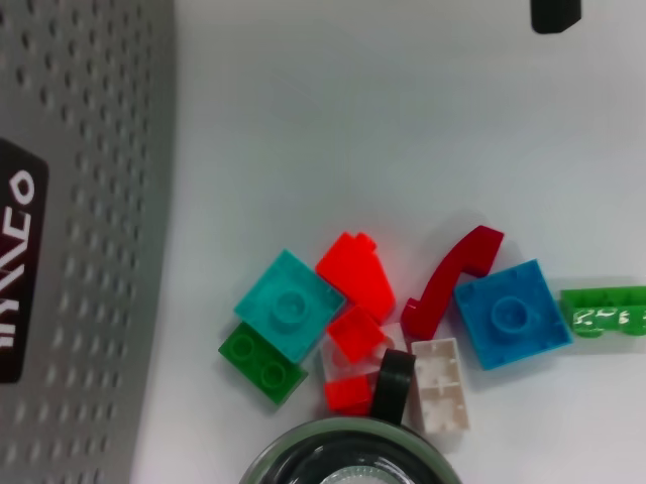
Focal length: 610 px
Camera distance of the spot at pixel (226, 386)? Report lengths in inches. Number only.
9.3
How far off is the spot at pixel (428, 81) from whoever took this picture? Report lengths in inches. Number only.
10.1
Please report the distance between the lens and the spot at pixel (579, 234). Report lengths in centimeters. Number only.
23.2
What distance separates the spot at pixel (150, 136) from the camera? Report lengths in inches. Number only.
9.1
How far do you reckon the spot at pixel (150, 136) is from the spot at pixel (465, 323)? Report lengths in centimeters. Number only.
13.5
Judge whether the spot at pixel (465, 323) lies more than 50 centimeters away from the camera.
no
